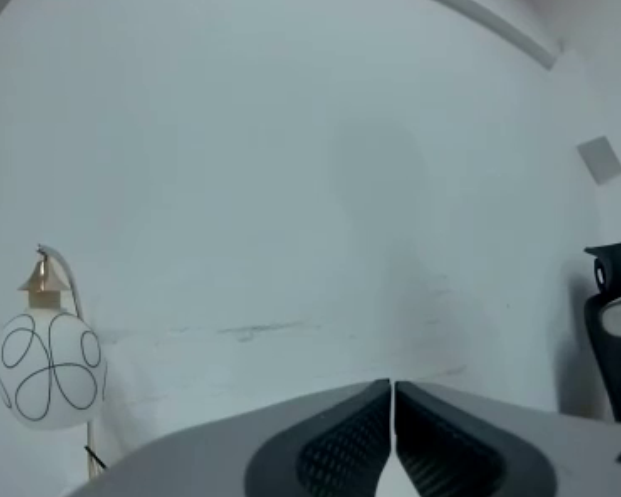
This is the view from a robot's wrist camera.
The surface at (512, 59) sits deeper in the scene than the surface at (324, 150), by 21.1 centimetres.
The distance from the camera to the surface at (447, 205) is 51.5 centimetres.
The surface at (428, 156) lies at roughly 52.9 centimetres from the camera.
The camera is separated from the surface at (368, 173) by 49.7 centimetres.
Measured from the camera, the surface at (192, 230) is 43.7 centimetres away.
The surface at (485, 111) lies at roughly 59.7 centimetres from the camera.
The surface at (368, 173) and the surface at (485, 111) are 49.7 centimetres apart.
